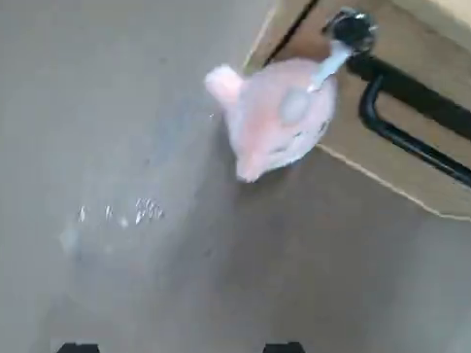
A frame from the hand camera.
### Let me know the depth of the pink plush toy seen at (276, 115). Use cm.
Estimated at 24.6 cm.

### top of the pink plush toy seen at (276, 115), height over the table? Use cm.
Its top is 26.2 cm up.

